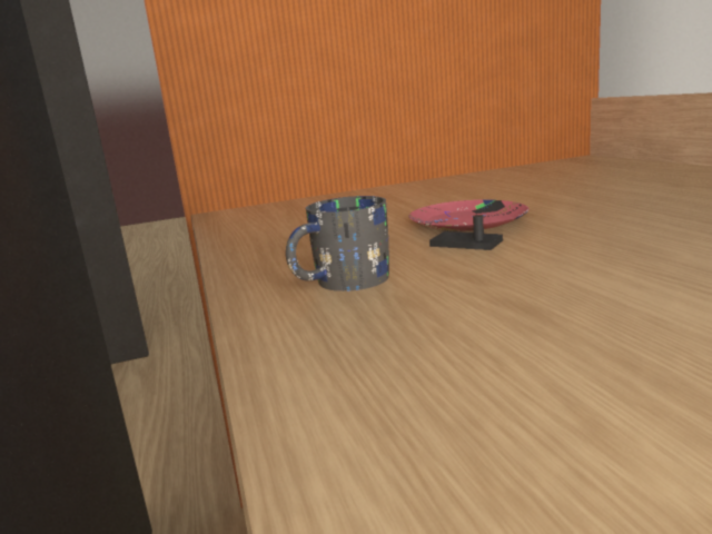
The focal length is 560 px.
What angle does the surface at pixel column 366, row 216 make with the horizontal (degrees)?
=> Roughly 90°.
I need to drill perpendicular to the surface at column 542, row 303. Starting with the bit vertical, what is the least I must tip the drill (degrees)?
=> Roughly 0°.
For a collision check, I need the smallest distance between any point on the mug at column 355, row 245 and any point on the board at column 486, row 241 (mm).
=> Roughly 96 mm.
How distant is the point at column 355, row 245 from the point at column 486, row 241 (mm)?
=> Roughly 184 mm.
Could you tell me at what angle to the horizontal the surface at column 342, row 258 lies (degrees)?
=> Roughly 87°.
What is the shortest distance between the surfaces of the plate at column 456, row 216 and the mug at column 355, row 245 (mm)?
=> Roughly 145 mm.
